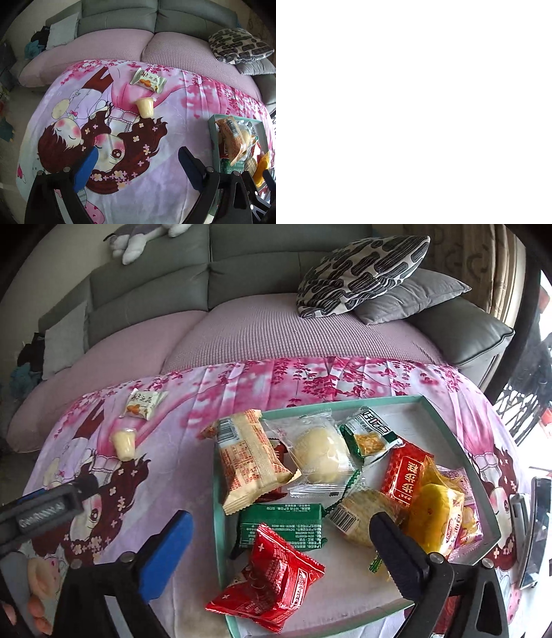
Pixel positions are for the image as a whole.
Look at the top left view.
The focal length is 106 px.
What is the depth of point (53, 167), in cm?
16.2
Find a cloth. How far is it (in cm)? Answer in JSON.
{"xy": [172, 172], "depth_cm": 16.7}
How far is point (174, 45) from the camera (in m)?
0.393
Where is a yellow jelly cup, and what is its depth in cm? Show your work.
Position in the image: (146, 107)
Opposite edges: (144, 97), (147, 118)
Size in the image = sqrt((147 - 144)^2 + (118 - 97)^2) = 21 px
Physical size ≈ 4.1 cm
Distance from the camera = focal length * physical size / size in the image = 106 * 4.1 / 21 = 20.7 cm
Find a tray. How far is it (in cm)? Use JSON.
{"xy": [211, 128], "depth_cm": 19.1}
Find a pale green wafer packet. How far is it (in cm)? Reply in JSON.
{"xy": [148, 79], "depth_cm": 25.2}
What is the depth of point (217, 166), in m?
0.144
